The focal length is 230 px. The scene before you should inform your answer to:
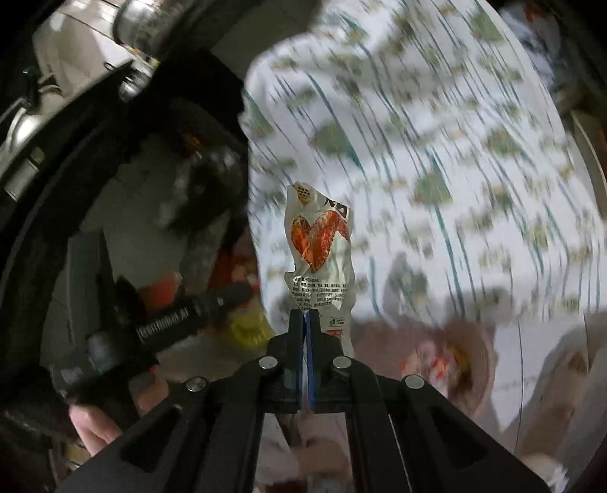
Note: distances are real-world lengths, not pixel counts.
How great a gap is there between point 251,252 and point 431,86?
622mm

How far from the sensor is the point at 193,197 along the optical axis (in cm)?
62.6

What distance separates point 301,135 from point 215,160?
314 mm

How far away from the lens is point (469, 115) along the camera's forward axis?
27.5cm

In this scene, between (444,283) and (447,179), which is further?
(447,179)

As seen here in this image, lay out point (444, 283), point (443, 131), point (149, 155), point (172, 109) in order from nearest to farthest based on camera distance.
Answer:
point (444, 283) → point (443, 131) → point (172, 109) → point (149, 155)

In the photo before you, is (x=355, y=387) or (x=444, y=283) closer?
(x=355, y=387)

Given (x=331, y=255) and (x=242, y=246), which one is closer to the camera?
(x=331, y=255)

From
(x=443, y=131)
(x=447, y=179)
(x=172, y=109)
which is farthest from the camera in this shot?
(x=172, y=109)

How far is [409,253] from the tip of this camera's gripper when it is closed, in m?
0.198

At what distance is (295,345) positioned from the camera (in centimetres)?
9.0

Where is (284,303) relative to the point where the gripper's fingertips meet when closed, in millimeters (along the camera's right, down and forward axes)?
(-32, 41, 242)

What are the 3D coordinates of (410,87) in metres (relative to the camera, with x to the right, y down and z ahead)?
(0.176, -0.276, 0.277)

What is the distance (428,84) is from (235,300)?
16.82 inches

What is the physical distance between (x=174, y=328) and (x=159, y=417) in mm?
75

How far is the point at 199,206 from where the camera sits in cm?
67.3

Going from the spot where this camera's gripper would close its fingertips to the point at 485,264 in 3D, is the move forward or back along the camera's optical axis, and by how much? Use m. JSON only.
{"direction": "forward", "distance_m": 0.071}

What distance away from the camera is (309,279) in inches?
4.79

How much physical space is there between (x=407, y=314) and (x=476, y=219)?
14.9 centimetres

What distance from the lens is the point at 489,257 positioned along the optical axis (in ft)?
0.652

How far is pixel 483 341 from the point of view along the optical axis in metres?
0.247

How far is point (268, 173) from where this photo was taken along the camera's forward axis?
0.398 meters

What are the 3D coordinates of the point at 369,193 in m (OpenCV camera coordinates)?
(0.109, -0.101, 0.365)

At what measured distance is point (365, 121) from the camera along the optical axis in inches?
12.69

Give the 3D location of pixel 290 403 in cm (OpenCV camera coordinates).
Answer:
(-0.4, 4.9, 6.5)

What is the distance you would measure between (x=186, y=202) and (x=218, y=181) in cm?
12.0

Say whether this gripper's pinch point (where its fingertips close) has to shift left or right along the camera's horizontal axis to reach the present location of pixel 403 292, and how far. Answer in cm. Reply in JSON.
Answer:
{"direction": "right", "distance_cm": 11.7}
